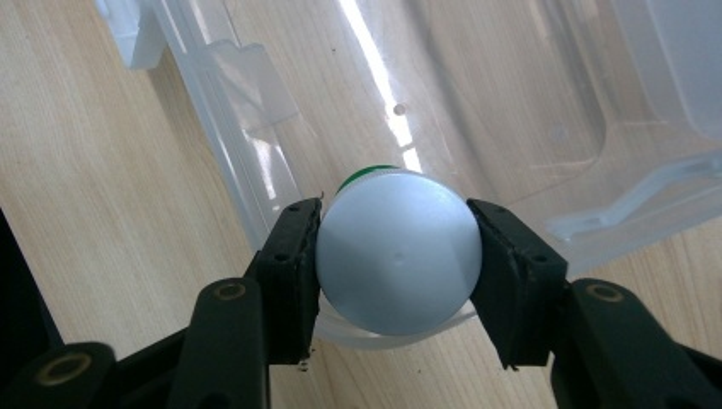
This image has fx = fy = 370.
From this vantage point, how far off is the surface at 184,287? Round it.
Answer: roughly 20 centimeters
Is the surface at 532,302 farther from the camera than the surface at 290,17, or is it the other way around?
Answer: the surface at 290,17
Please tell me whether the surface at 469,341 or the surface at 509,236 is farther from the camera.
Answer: the surface at 469,341
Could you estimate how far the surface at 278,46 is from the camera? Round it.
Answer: roughly 20 centimeters
